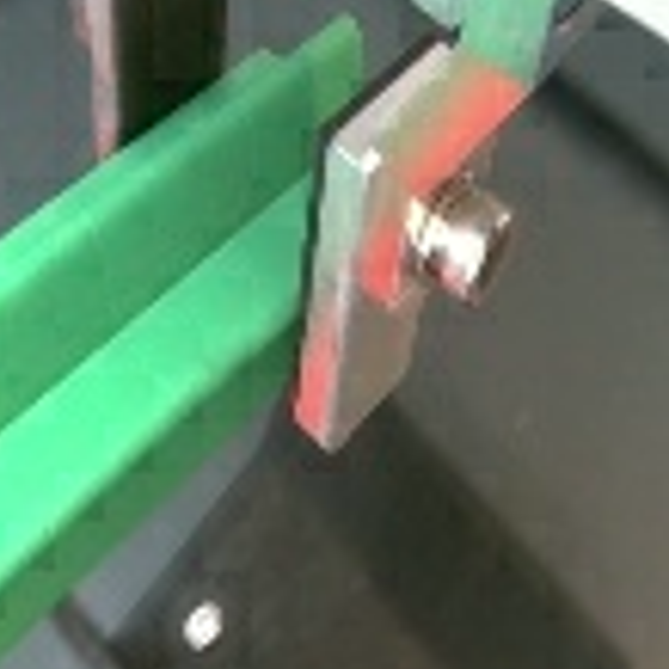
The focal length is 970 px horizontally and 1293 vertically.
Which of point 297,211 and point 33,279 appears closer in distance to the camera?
point 33,279

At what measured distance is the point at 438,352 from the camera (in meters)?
0.34

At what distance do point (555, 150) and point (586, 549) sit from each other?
0.11m

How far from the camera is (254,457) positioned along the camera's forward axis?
0.32m

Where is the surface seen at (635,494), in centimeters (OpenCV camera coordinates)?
(9.4, 3.9, 31.9)

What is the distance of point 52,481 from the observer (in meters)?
0.12

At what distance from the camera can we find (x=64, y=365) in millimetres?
124

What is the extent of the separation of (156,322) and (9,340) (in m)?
0.02

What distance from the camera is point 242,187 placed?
0.472 feet

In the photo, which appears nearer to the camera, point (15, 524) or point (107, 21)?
point (15, 524)

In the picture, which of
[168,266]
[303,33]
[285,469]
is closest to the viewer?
[168,266]

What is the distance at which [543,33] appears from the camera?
114 mm

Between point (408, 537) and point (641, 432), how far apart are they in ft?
0.28

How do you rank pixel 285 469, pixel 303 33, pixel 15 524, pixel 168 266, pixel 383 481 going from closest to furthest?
pixel 15 524, pixel 168 266, pixel 383 481, pixel 285 469, pixel 303 33

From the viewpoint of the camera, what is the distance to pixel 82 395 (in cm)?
12.3

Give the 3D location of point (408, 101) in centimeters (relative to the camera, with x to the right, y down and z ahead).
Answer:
(0.8, -2.0, 11.9)

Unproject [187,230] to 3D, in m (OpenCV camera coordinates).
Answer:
(-0.021, -0.011, 0.137)

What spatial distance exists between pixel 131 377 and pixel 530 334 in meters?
0.23

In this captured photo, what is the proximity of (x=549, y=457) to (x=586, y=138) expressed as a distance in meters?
0.09

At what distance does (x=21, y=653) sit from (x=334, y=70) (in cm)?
21.8

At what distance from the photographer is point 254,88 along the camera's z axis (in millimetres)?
146

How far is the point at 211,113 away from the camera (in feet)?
0.47

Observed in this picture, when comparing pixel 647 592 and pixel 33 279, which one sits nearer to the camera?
pixel 33 279
